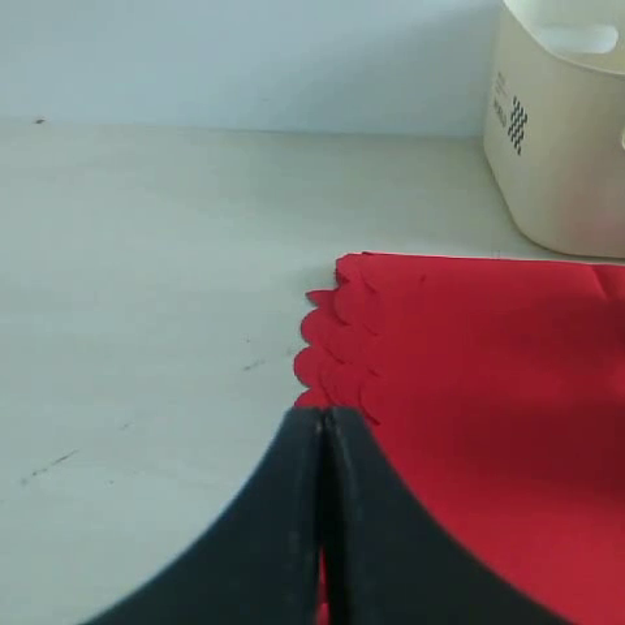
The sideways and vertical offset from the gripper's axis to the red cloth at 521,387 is 11 cm right and 11 cm down.
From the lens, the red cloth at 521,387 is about 36 cm away.
